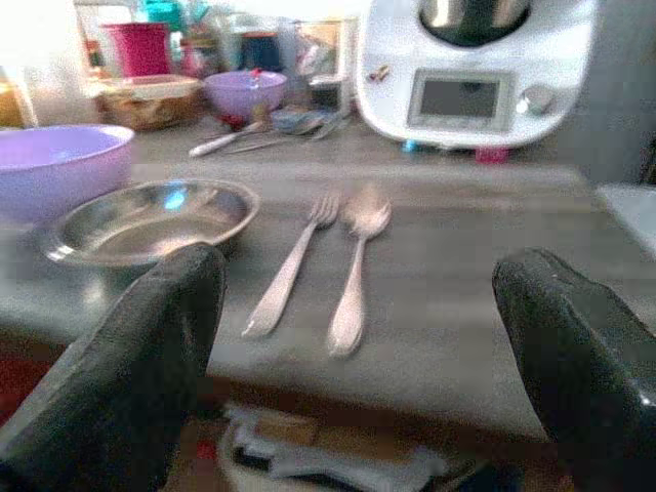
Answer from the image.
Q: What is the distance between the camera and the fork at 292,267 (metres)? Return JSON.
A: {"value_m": 0.272}
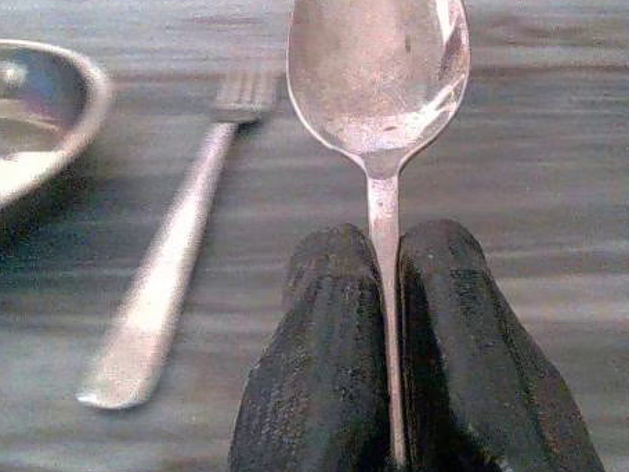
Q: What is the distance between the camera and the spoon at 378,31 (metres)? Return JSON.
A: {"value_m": 0.120}
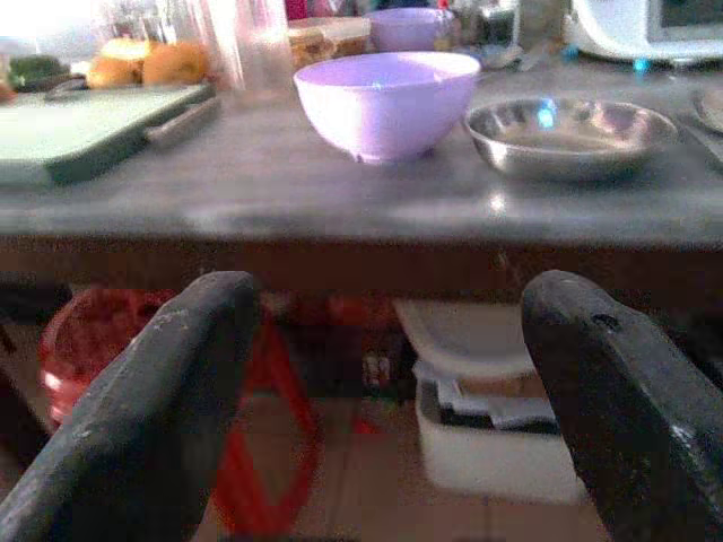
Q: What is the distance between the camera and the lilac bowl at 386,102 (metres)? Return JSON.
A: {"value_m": 0.296}
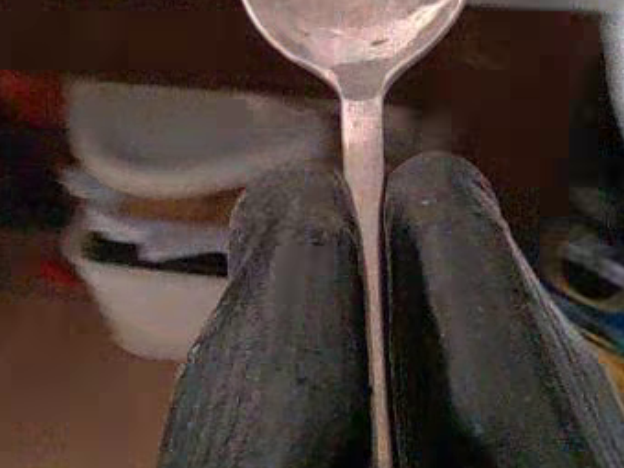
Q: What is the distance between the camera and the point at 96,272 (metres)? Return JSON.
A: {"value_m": 0.860}
